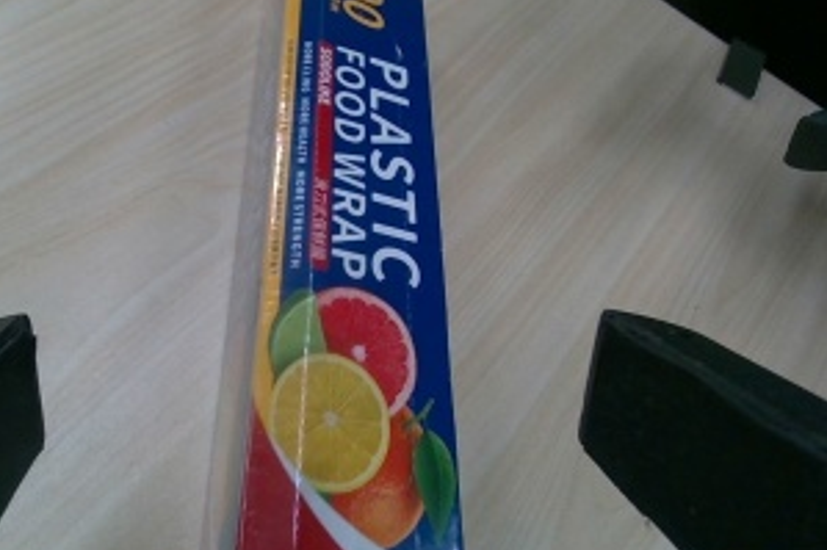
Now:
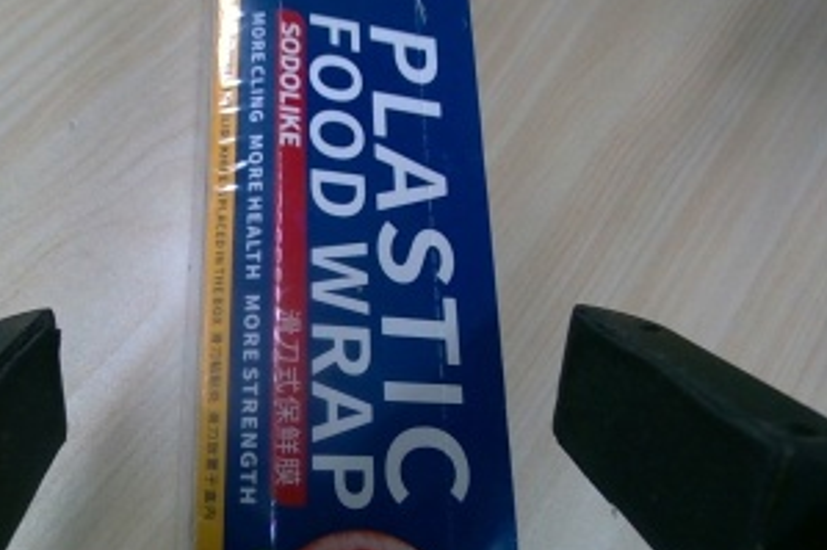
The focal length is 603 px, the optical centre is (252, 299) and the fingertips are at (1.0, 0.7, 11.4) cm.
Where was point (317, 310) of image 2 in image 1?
[337, 182]
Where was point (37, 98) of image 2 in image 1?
[147, 101]
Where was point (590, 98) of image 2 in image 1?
[512, 148]
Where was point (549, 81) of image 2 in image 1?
[484, 134]
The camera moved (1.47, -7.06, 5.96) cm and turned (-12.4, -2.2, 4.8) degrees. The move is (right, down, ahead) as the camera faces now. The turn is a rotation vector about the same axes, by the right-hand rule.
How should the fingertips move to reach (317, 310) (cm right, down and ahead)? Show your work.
In image 1: (337, 182)
Lens distortion: small
With the camera's turn undone = (337, 182) rotated by (12.4, 2.2, -4.8) degrees = (351, 29)
Disparity in y = 29 - 310 = -281 px
Pixels from centre = 29 - 299 = -270 px
Depth = (focal length × move down - pixels from centre × move ahead) / disparity = (603 × (-7.06) - (-270) × 5.96) / (-281) = (-4257.18 - (-1609.2)) / (-281) = -2647.98 / (-281) = 9.4 cm
Right of the camera = (x - centre x) × depth / focal length = (317 - 252) × 9.4 / 603 = 1.0 cm
Down from the camera = (y - centre y) × depth / focal length = (310 - 299) × 9.4 / 603 = 0.2 cm
From the fingertips = (right, down, depth) - fingertips = (1.0, 0.2, 9.4) - (1.0, 0.7, 11.4) = (0.0, -0.5, -2.0) cm
If I closed now, would that point be between the fingertips? maybe
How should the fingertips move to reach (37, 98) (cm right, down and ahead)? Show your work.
In image 1: (147, 101)
Lens distortion: small
With the camera's turn undone = (147, 101) rotated by (12.4, 2.2, -4.8) degrees = (138, -45)
Disparity in y = -45 - 98 = -143 px
Pixels from centre = -45 - 299 = -344 px
Depth = (focal length × move down - pixels from centre × move ahead) / disparity = (603 × (-7.06) - (-344) × 5.96) / (-143) = (-4257.18 - (-2050.24)) / (-143) = -2206.94 / (-143) = 15.4 cm
Right of the camera = (x - centre x) × depth / focal length = (37 - 252) × 15.4 / 603 = -5.5 cm
Down from the camera = (y - centre y) × depth / focal length = (98 - 299) × 15.4 / 603 = -5.1 cm
From the fingertips = (right, down, depth) - fingertips = (-5.5, -5.1, 15.4) - (1.0, 0.7, 11.4) = (-6.5, -5.8, 4.0) cm
If I closed now, would that point be between the fingertips? no
